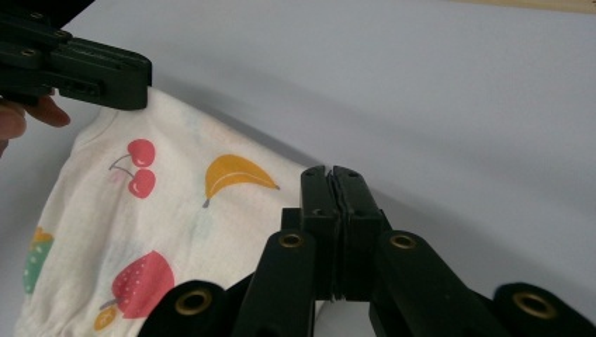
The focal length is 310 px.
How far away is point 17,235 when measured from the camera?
21.7 centimetres

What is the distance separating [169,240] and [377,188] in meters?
0.114

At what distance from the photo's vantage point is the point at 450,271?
0.060 m

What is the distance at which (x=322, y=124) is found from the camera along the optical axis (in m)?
0.189

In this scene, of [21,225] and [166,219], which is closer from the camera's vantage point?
[166,219]

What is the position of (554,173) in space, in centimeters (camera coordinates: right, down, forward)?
(11.4, 0.2, 13.5)

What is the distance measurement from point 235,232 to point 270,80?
125 millimetres

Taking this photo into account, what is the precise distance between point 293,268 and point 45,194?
25.8cm

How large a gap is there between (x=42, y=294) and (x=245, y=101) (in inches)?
6.38

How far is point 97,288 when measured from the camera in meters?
0.165

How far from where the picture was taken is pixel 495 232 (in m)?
0.129

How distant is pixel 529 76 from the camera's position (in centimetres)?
16.3

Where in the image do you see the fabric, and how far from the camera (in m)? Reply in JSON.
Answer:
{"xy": [162, 232], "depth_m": 0.167}

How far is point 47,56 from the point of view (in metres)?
0.149

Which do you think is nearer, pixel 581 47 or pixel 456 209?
pixel 456 209

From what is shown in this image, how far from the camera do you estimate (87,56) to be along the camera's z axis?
5.95 inches

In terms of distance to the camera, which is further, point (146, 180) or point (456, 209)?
point (146, 180)

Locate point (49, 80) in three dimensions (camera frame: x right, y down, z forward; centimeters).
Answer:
(-12.0, -4.3, 14.7)
